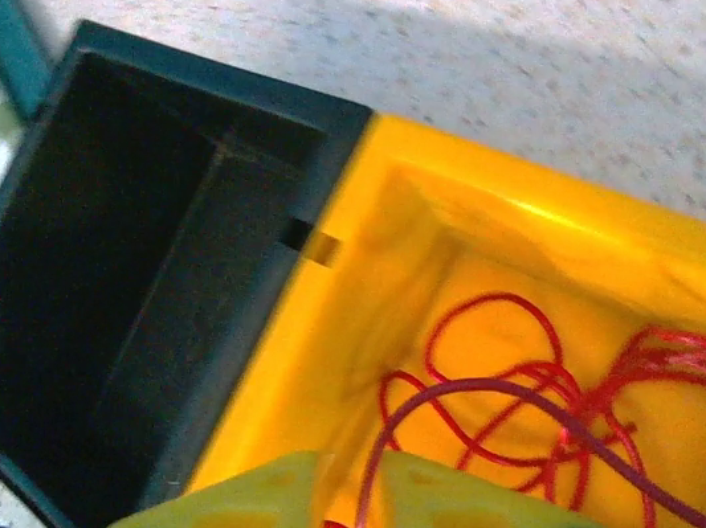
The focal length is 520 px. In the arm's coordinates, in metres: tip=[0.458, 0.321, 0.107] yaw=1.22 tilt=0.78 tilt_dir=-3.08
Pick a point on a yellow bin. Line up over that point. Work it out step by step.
Yellow bin: pixel (473, 213)
Spot straight below the gripper: (448, 447)
Error right in the picture ≈ 0.021 m
Error up in the picture ≈ 0.056 m
Picture right, in the arm's axes = (cos(yaw), sin(yaw)) = (cos(1.22), sin(1.22)) = (0.344, 0.939)
Picture up, in the arm's axes = (-sin(yaw), cos(yaw)) = (-0.939, 0.344)
Move = error right · picture right + error up · picture up = 0.021 · (0.344, 0.939) + 0.056 · (-0.939, 0.344) = (-0.045, 0.039) m
New position = tip + move = (0.458, 0.321) + (-0.045, 0.039) = (0.413, 0.360) m
Distance to move = √((-0.045)² + 0.039²) = 0.060 m
Already lined up (within 0.02 m)? 0.060 ≥ 0.02, so no
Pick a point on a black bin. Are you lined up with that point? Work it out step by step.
Black bin: pixel (221, 74)
Spot straight below the gripper: (448, 447)
Error right in the picture ≈ -0.042 m
Error up in the picture ≈ 0.102 m
Picture right, in the arm's axes = (cos(yaw), sin(yaw)) = (cos(1.22), sin(1.22)) = (0.344, 0.939)
Picture up, in the arm's axes = (-sin(yaw), cos(yaw)) = (-0.939, 0.344)
Move = error right · picture right + error up · picture up = -0.042 · (0.344, 0.939) + 0.102 · (-0.939, 0.344) = (-0.110, -0.004) m
New position = tip + move = (0.458, 0.321) + (-0.110, -0.004) = (0.348, 0.317) m
Distance to move = √((-0.110)² + (-0.004)²) = 0.110 m
Lined up (within 0.02 m)? 0.110 ≥ 0.02, so no
